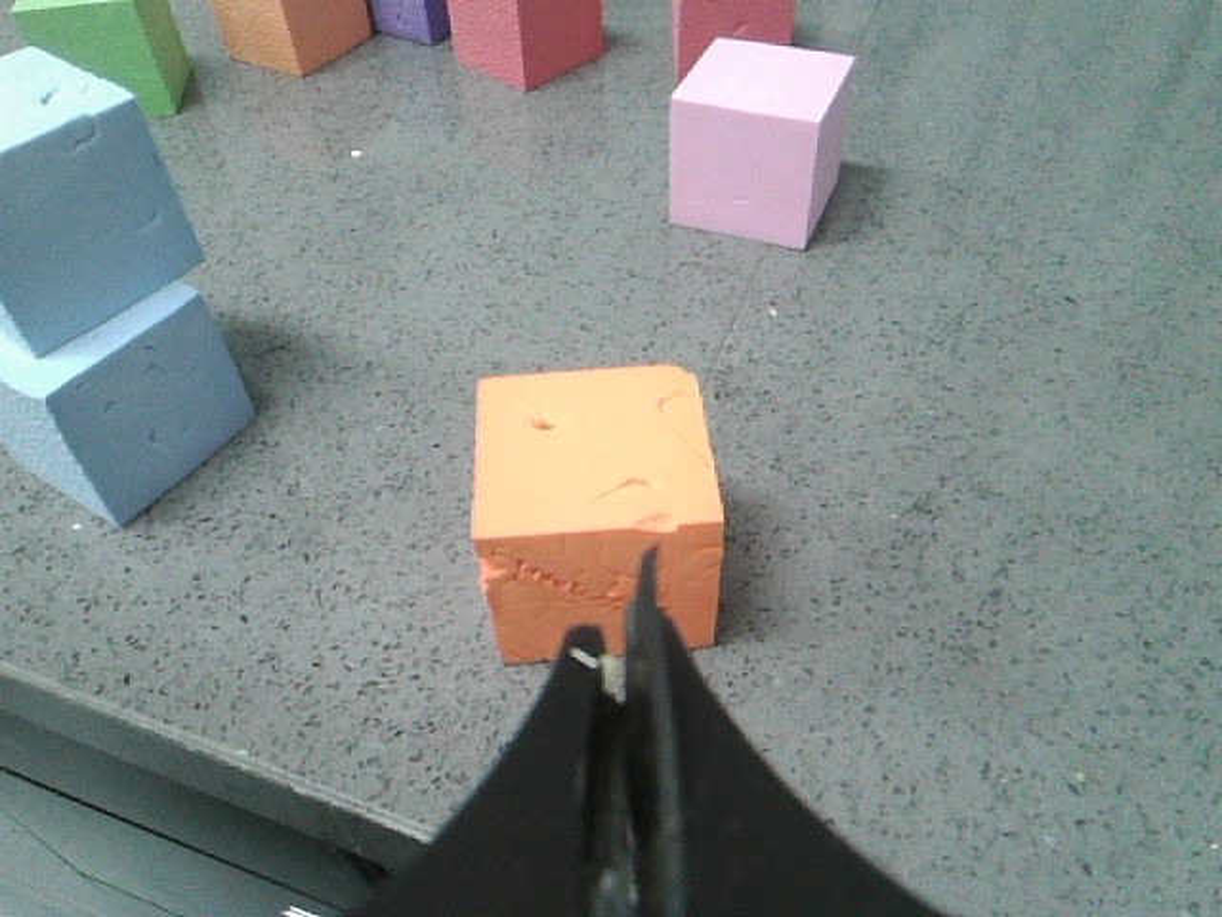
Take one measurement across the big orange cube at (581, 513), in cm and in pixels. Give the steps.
Physical size ≈ 6.2 cm
Endpoints: (473, 522), (720, 503)
Size in the image = √((720 - 473)² + (522 - 503)²) = 248 px
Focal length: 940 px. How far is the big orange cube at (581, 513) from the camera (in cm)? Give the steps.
Distance = focal length · physical size / size in the image = 940 · 6.2 / 248 = 23.5 cm
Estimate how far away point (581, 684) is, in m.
0.095
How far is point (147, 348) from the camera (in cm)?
29.6
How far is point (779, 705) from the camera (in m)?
0.261
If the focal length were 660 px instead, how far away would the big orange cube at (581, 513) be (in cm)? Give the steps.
Distance = focal length · physical size / size in the image = 660 · 6.2 / 248 = 16.5 cm
